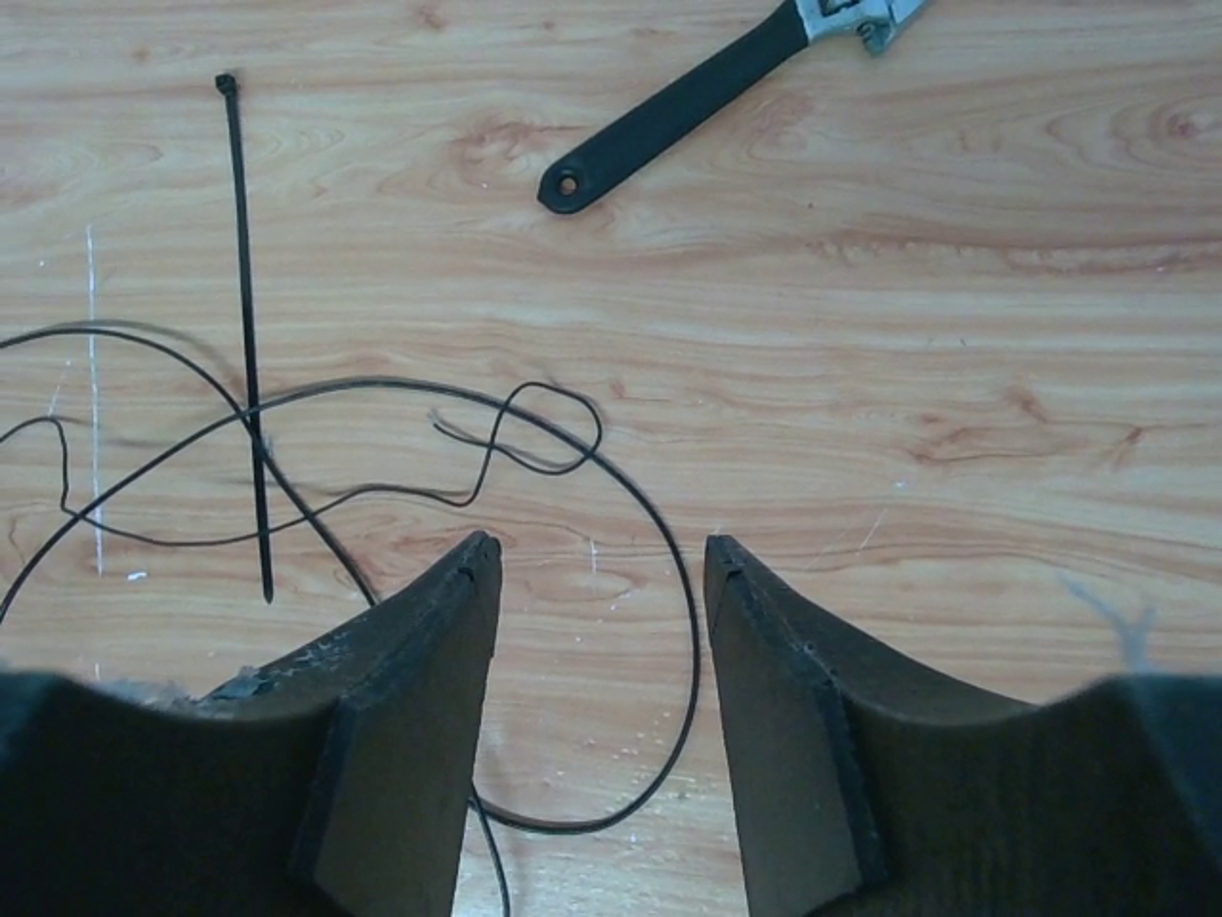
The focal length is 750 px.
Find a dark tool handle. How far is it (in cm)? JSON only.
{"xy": [663, 119], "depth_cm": 31.3}
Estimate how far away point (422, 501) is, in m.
0.32
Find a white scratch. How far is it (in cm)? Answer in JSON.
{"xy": [96, 392], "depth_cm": 35.1}
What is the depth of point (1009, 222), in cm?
29.4
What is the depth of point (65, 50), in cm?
37.0
